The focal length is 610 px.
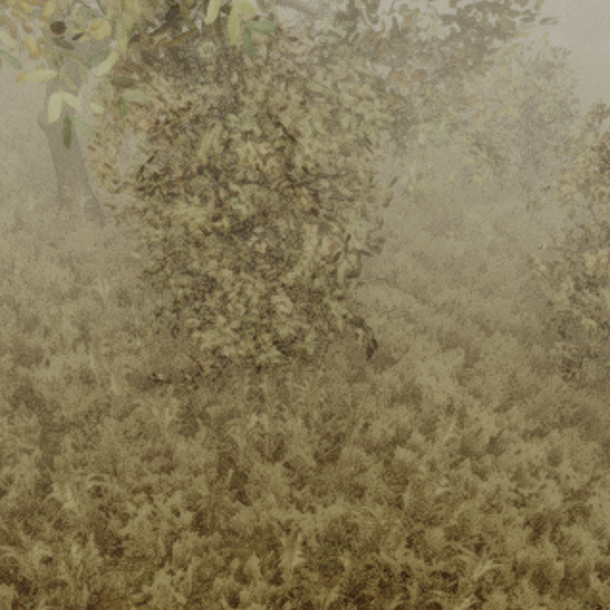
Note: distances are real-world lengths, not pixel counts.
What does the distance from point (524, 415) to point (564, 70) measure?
23.7 feet

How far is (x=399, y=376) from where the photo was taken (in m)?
7.79

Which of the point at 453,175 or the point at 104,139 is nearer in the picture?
the point at 104,139

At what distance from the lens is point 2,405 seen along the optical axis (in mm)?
6402

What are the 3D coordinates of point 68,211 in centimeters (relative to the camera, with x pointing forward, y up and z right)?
(979, 126, -350)

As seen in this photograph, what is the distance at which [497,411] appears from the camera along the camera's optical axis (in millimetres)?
7682

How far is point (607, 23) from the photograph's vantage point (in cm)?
2326

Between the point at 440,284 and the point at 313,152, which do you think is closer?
the point at 313,152

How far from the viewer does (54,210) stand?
33.3 ft

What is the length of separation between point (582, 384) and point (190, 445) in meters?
5.46

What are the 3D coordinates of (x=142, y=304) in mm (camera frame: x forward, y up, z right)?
(8802, -75, -2228)

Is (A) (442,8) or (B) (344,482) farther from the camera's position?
(A) (442,8)

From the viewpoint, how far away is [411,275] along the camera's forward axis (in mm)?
9185

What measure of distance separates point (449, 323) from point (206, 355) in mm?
3614

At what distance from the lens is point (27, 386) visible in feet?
23.7

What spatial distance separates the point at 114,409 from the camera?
669cm

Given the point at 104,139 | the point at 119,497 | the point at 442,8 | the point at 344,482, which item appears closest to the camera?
the point at 119,497

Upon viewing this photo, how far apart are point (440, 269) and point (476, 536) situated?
5087mm

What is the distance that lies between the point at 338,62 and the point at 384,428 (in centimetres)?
393

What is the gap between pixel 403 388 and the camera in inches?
302

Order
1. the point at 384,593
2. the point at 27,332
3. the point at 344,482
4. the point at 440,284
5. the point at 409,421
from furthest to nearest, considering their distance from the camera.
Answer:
1. the point at 440,284
2. the point at 27,332
3. the point at 409,421
4. the point at 344,482
5. the point at 384,593

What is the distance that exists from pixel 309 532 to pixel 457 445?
203 cm

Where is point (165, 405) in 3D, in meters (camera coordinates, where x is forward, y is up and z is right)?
(6.36, -1.09, -1.43)
